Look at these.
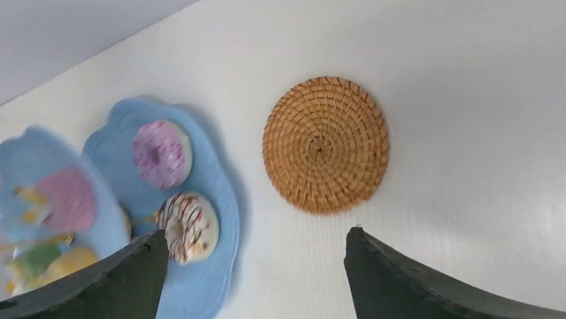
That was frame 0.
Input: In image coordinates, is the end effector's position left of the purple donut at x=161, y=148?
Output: no
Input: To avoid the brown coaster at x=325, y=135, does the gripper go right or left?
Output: left
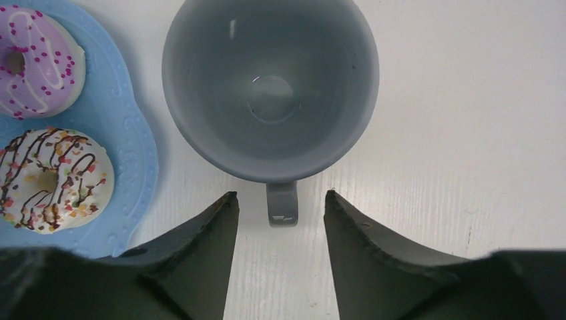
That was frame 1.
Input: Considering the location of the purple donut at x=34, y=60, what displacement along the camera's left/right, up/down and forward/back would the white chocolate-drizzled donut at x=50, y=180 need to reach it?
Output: left by 1 mm, up by 74 mm, back by 12 mm
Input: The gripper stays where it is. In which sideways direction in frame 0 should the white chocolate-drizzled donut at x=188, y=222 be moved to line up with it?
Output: right
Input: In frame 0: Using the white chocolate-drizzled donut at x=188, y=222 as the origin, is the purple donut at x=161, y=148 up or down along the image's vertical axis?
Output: up
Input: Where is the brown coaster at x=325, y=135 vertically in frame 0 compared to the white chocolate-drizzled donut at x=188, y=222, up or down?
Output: up
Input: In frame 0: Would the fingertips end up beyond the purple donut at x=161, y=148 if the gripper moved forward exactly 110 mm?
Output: no
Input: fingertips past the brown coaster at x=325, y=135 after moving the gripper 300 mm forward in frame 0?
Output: yes
